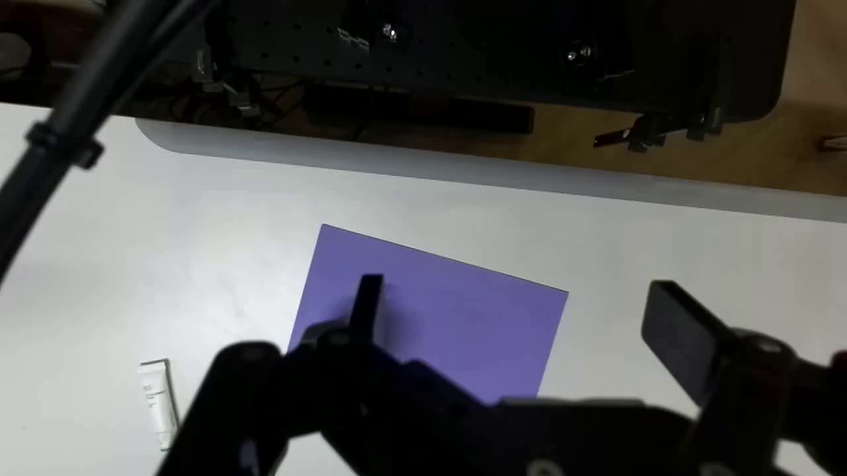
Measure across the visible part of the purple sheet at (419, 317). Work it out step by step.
True size: about 32.6 cm
Opposite edges: (305, 286), (549, 353)
Apparent size = sqrt((549 - 305)^2 + (353 - 286)^2) = 253 px
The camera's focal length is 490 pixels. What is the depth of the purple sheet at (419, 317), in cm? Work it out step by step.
Depth = focal length * true size / apparent size = 490 * 32.6 / 253 = 63.1 cm
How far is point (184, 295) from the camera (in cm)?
59.3
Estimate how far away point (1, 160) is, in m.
0.552
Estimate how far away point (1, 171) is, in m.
0.554
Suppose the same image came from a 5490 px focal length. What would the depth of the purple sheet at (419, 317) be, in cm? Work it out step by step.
Depth = focal length * true size / apparent size = 5490 * 32.6 / 253 = 707.4 cm
